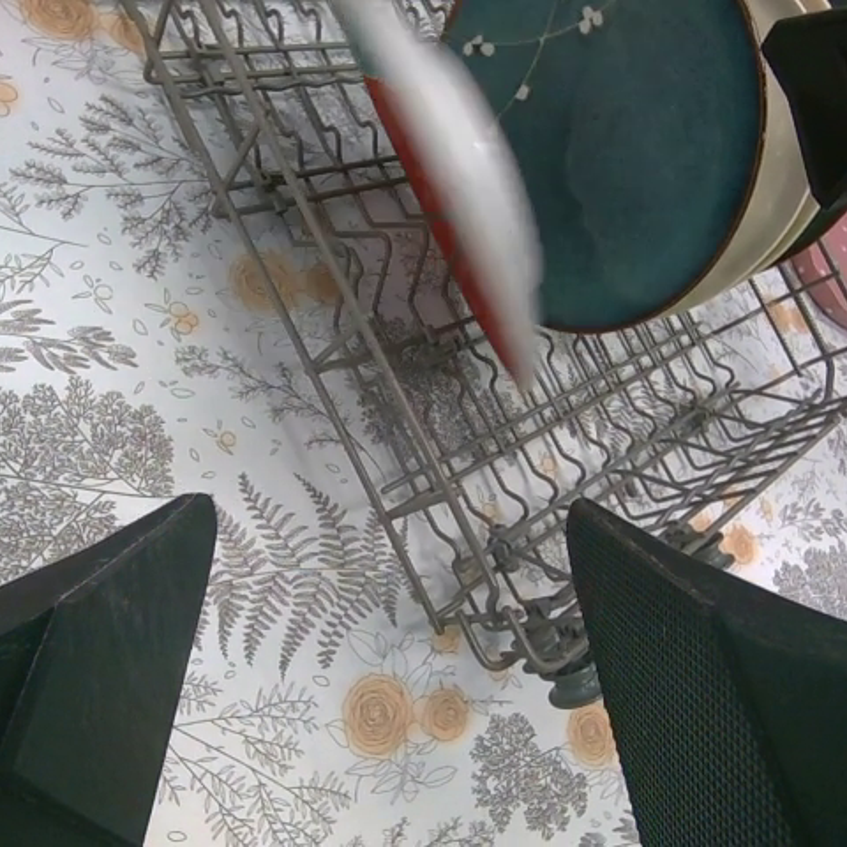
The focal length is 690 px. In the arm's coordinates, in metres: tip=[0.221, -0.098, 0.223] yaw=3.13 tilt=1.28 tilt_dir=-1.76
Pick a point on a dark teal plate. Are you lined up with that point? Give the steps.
Dark teal plate: at (630, 115)
Where the gripper would land if it went straight down: (160, 600)
Error right in the image: about 0.173 m
Error up in the image: about 0.242 m
Image right, in the arm's axes = (cos(yaw), sin(yaw)) = (cos(3.13), sin(3.13)) = (-1.000, 0.012)
Image up, in the arm's axes = (-sin(yaw), cos(yaw)) = (-0.012, -1.000)
Move = error right * image right + error up * image up = 0.173 * (-1.000, 0.012) + 0.242 * (-0.012, -1.000) = (-0.176, -0.240) m
Goal = tip + move = (0.221, -0.098) + (-0.176, -0.240) = (0.045, -0.338) m
Length of the move = sqrt((-0.176)^2 + (-0.240)^2) = 0.298 m
Lined up (within 0.02 m)? 0.298 >= 0.02, so no
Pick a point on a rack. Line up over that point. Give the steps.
Rack: at (666, 419)
Where the gripper would land if it went straight down: (160, 600)
Error right in the image: about 0.349 m
Error up in the image: about 0.153 m
Image right, in the arm's axes = (cos(yaw), sin(yaw)) = (cos(3.13), sin(3.13)) = (-1.000, 0.012)
Image up, in the arm's axes = (-sin(yaw), cos(yaw)) = (-0.012, -1.000)
Move = error right * image right + error up * image up = 0.349 * (-1.000, 0.012) + 0.153 * (-0.012, -1.000) = (-0.351, -0.149) m
Goal = tip + move = (0.221, -0.098) + (-0.351, -0.149) = (-0.130, -0.247) m
Length of the move = sqrt((-0.351)^2 + (-0.149)^2) = 0.381 m
Lined up already (within 0.02 m)? 0.381 >= 0.02, so no
